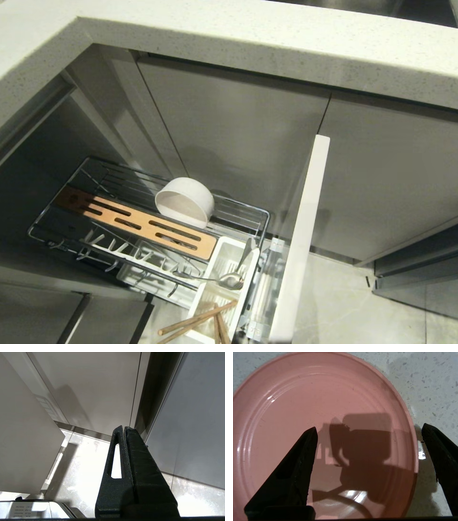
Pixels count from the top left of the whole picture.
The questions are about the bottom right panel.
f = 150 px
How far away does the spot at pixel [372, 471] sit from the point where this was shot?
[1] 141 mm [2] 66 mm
1

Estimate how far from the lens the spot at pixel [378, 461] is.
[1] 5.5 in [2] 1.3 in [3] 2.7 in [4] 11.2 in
1

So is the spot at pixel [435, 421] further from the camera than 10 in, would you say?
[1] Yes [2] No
2

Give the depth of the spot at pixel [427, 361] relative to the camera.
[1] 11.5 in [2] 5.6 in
2

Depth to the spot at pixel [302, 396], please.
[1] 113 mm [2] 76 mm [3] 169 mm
3

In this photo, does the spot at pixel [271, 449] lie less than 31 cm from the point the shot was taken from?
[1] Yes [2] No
1

